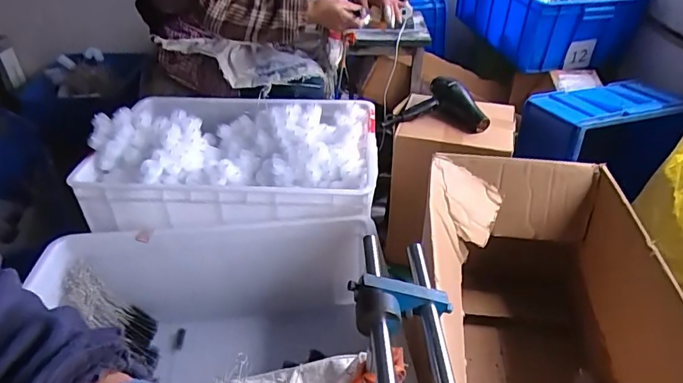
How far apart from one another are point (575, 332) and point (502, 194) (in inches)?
10.88

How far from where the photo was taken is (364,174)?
0.99m

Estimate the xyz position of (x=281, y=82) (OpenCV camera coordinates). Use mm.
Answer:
(-161, -293, 1279)

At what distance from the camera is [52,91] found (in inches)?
88.80

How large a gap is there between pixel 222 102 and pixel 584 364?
1.00 meters

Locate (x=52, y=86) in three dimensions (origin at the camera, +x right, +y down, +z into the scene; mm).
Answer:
(-1369, -500, 2264)

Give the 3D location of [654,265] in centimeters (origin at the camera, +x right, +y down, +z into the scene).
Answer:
(45.2, 10.8, 69.1)

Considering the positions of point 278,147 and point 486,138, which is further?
point 486,138

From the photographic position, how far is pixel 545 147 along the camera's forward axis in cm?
130.4

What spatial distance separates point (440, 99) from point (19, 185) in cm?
140.8

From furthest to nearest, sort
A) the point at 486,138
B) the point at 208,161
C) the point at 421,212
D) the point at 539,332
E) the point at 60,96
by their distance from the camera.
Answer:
the point at 60,96, the point at 421,212, the point at 486,138, the point at 208,161, the point at 539,332

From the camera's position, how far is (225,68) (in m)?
1.29

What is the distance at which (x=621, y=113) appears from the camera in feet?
3.90

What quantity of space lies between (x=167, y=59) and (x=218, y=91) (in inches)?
7.67

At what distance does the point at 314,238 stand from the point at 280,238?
67 mm

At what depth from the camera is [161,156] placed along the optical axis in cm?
97.8

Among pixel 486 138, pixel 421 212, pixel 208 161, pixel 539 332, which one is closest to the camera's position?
pixel 539 332

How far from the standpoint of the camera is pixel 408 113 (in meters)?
1.32

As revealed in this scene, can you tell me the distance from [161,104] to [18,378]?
1.06 m

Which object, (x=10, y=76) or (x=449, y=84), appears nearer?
(x=449, y=84)

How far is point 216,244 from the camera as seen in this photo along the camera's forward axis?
3.146 feet

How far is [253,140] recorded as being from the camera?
3.536 feet

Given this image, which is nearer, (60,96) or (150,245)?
(150,245)
